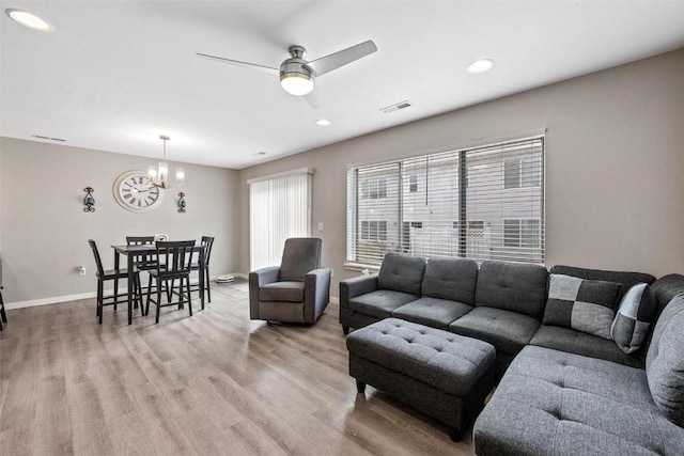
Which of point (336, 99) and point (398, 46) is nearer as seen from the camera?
point (398, 46)

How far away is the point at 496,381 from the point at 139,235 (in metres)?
5.71

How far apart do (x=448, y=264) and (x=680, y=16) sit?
2217 millimetres

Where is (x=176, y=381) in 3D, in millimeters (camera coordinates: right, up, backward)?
(-1286, -1199, -2209)

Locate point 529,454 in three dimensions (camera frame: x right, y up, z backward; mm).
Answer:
(661, -799, -1000)

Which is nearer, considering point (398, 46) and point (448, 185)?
point (398, 46)

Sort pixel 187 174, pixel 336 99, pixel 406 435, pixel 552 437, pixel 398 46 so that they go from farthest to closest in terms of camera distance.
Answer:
pixel 187 174 > pixel 336 99 > pixel 398 46 > pixel 406 435 > pixel 552 437

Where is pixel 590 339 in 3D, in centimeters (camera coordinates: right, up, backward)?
(160, -72, -183)

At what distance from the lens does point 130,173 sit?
16.3 feet

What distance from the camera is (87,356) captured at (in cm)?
262

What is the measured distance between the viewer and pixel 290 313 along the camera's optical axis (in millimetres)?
3322

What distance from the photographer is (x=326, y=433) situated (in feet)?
5.48

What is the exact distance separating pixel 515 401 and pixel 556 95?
2.52 metres

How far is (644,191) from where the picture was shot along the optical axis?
83.0 inches

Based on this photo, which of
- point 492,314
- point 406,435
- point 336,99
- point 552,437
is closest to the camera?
point 552,437

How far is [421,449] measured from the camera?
156cm

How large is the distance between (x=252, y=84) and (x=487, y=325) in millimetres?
2736

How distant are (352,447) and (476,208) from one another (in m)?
2.41

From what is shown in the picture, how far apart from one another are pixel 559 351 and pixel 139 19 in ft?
10.6

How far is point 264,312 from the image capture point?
336 centimetres

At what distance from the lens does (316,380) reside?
2.23 metres

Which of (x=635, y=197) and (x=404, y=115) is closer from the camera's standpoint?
(x=635, y=197)

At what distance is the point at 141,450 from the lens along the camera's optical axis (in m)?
1.54
